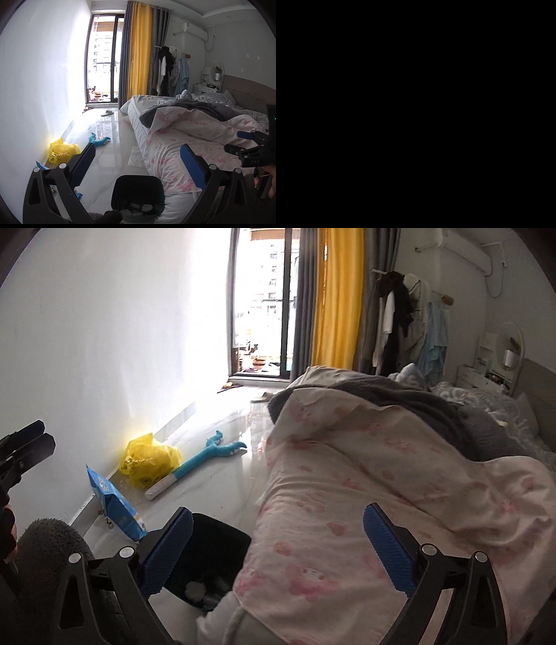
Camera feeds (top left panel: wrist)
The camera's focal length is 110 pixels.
So how far is the slipper at [107, 113] from the yellow plastic bag at [61, 152], in meters? Just the number. 1.27
So how far is the dark teal trash bin at [138, 191] from point [111, 163], in meters? Just the number. 0.44
So how far is point [94, 77] from point [149, 112], in meters? Just the number. 2.19
